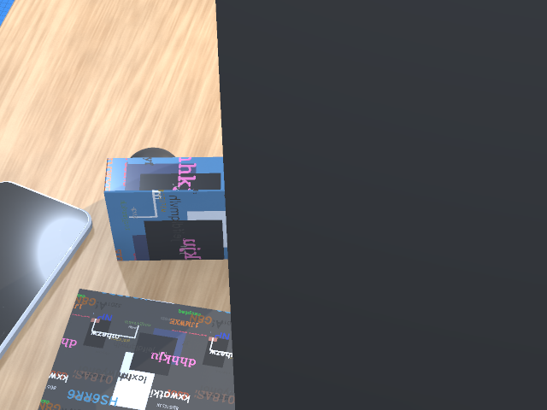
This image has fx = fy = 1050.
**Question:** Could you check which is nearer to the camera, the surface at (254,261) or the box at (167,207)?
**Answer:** the surface at (254,261)

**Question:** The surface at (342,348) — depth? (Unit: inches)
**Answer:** 15.5in

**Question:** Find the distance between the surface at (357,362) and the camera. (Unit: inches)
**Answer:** 15.7in

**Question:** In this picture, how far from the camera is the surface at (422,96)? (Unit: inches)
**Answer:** 11.0in

